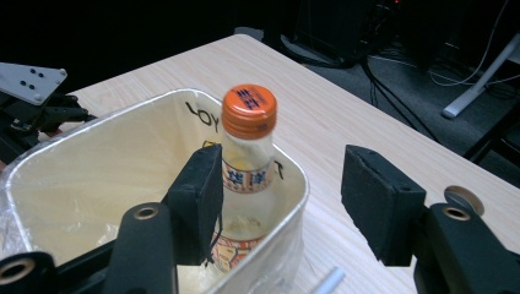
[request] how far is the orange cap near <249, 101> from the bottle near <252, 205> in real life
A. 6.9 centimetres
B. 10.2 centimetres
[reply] A
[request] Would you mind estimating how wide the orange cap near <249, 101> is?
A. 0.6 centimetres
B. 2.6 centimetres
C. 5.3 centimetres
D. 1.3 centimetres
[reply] B
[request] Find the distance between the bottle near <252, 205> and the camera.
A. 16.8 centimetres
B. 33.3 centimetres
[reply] A
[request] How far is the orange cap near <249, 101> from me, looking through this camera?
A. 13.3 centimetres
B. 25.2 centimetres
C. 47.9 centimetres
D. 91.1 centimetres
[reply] A
